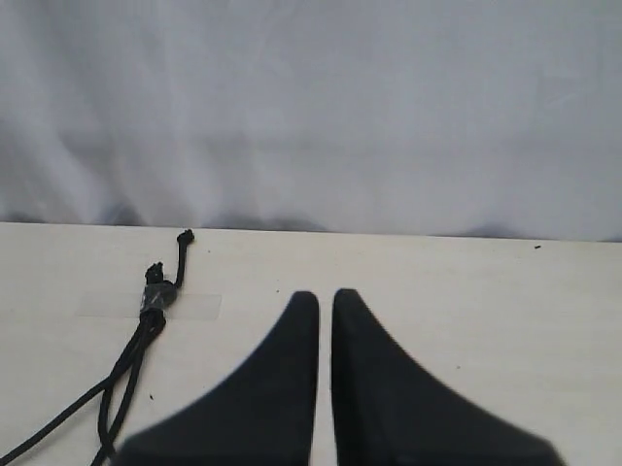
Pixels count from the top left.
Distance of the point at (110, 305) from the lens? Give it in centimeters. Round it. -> ~49 centimeters
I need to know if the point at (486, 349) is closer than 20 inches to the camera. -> yes
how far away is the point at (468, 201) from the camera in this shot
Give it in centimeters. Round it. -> ~51 centimeters
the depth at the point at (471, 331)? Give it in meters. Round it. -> ~0.44 meters
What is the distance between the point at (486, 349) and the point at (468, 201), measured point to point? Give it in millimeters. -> ~160 millimeters
